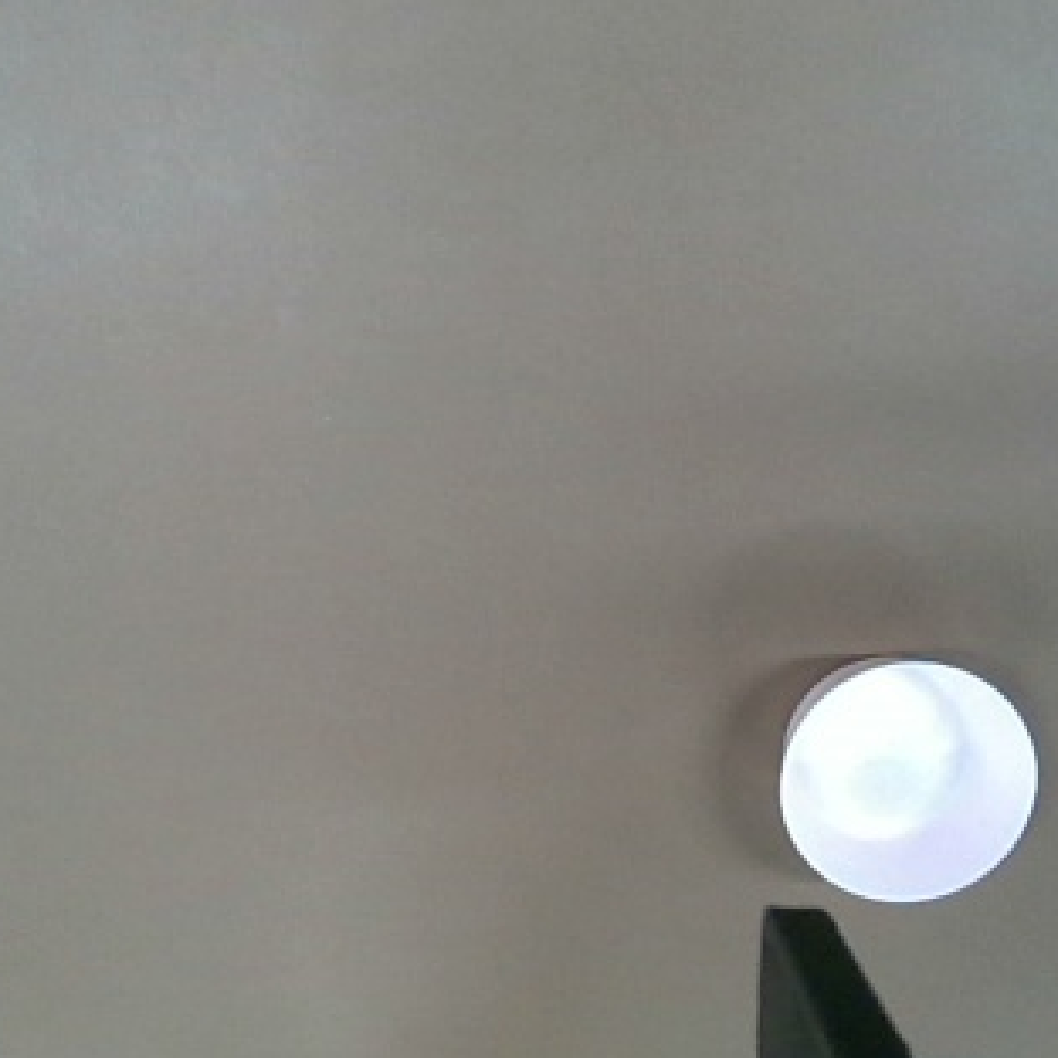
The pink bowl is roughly 12 cm across.
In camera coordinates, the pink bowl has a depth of 64 cm.
